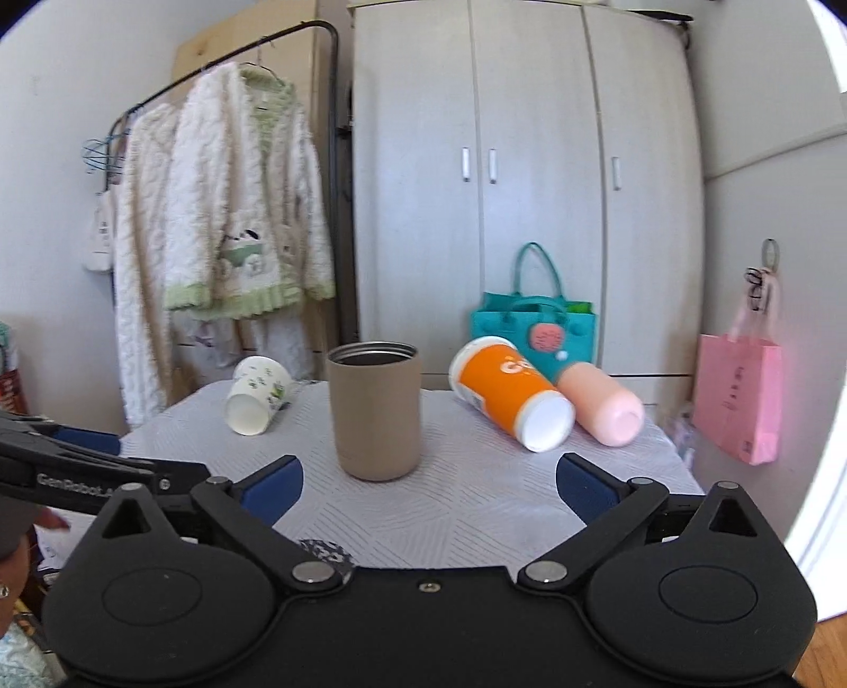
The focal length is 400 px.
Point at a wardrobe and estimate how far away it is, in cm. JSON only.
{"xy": [529, 185], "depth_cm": 95.8}
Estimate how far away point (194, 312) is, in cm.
76.2
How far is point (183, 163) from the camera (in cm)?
61.5
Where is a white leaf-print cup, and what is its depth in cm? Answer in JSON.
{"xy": [257, 395], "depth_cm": 38.0}
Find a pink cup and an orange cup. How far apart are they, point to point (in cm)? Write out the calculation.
Pink cup: at (601, 405), depth ≈ 35.1 cm
Orange cup: at (507, 399), depth ≈ 36.9 cm
Offset in the image plane ≈ 9.0 cm
Depth offset = 36.9 - 35.1 = 1.8 cm
Distance = √(offset in the image plane² + depth offset²) = √(9.0² + 1.8²) = 9.2 cm
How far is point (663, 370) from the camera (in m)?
1.070
